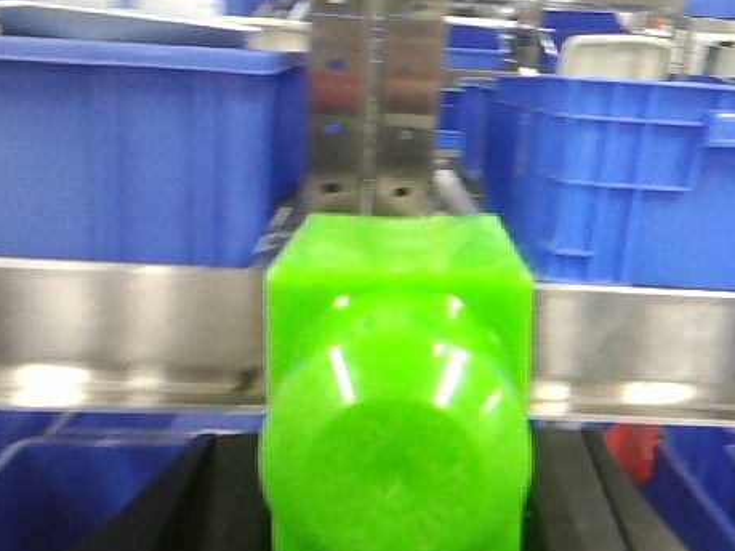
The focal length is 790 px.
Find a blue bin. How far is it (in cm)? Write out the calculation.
Position in the image: (52, 148)
Endpoints: (89, 258), (99, 44)
Apparent size = sqrt((99 - 89)**2 + (258 - 44)**2) = 214 px
Physical size ~ 14.6 cm
Depth = focal length * physical size / apparent size = 790 * 14.6 / 214 = 53.9 cm
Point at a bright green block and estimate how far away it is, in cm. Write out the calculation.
Position in the image: (396, 454)
Endpoints: (263, 445), (529, 448)
Apparent size = sqrt((529 - 263)**2 + (448 - 445)**2) = 266 px
Physical size ~ 3.0 cm
Depth = focal length * physical size / apparent size = 790 * 3.0 / 266 = 8.9 cm
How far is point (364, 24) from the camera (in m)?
0.619
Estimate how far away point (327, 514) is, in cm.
8.7
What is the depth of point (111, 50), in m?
0.516
